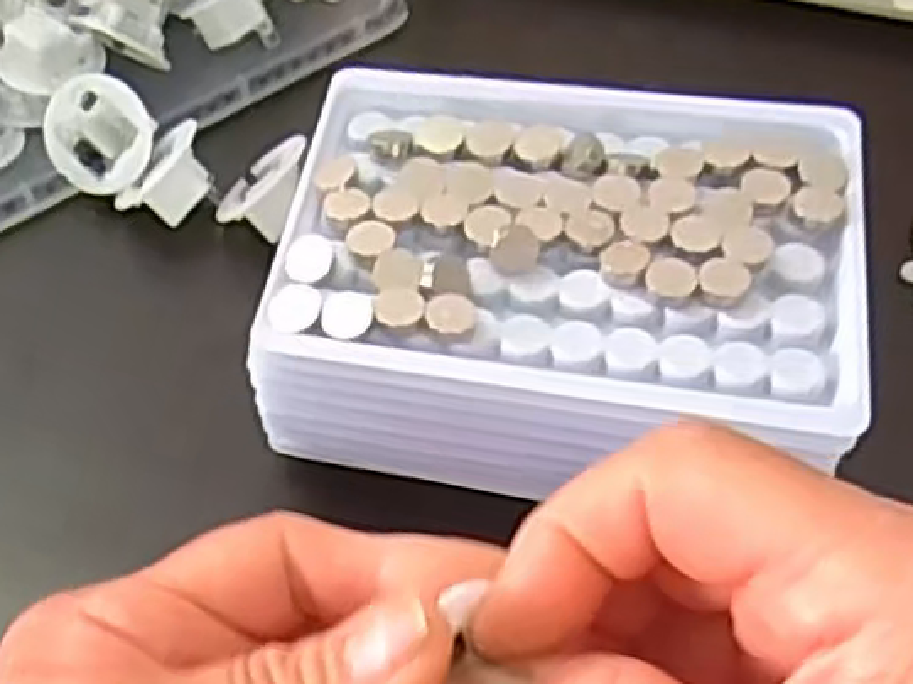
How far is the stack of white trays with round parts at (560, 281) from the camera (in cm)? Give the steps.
Endpoints: (255, 308), (872, 358)
True span ~ 15.2 cm
Span in the image = sqrt((872 - 255)**2 + (358 - 308)**2) = 619 px
Focal length ~ 1220 px
Distance = focal length * true span / span in the image = 1220 * 15.2 / 619 = 30.0 cm
